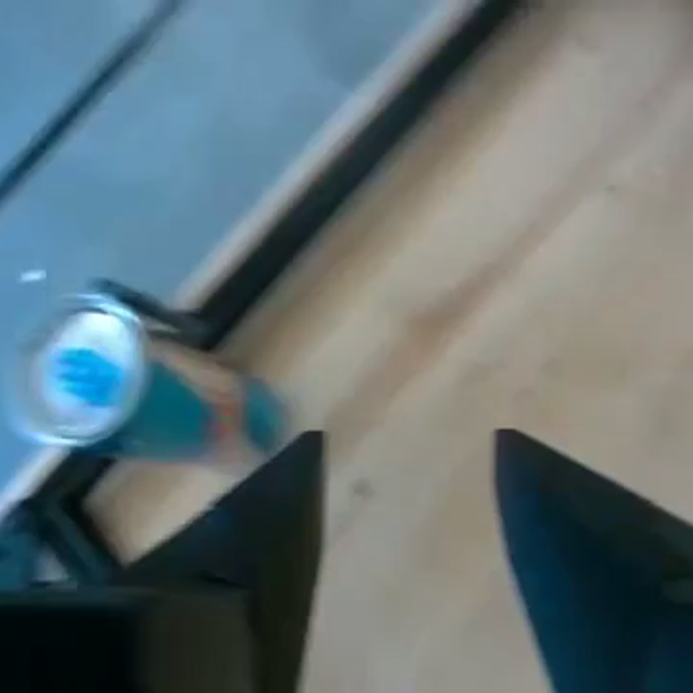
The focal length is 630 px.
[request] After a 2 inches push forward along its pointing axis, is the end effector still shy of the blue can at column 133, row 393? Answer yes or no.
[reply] yes
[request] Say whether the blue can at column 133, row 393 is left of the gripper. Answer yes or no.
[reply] yes
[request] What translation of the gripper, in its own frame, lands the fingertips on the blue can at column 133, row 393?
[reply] left: 3.3 inches, down: 1.0 inches, forward: 3.5 inches
